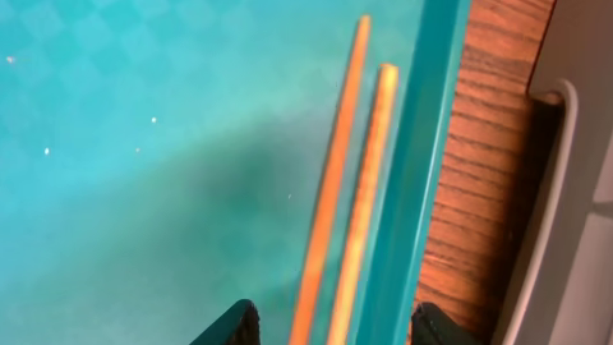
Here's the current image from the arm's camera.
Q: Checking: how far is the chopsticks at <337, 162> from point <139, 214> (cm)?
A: 8.2
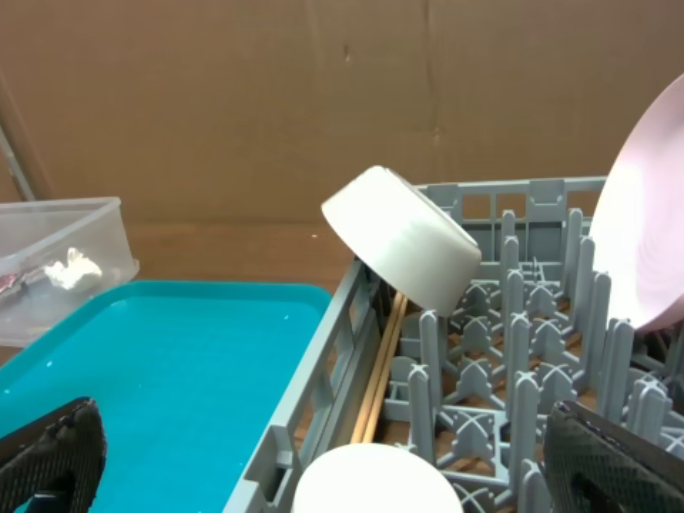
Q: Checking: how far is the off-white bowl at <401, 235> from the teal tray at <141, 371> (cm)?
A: 29.2
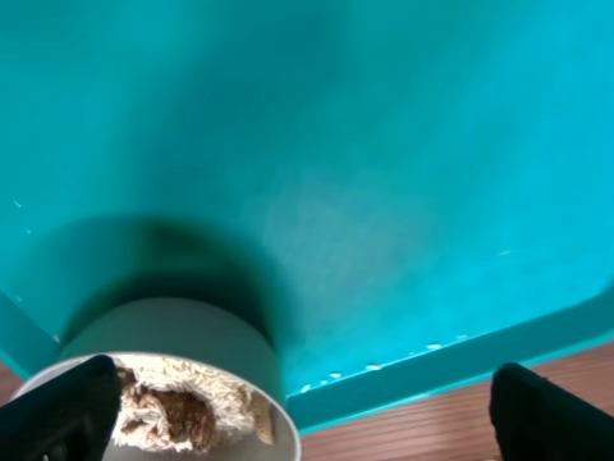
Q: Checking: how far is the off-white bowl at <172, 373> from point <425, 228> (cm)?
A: 13.5
